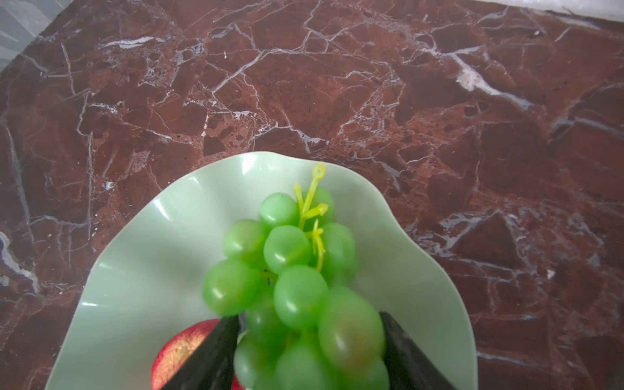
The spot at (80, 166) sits 0.268 m from the camera.
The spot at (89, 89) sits 0.315 m from the camera.
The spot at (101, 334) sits 0.141 m from the camera.
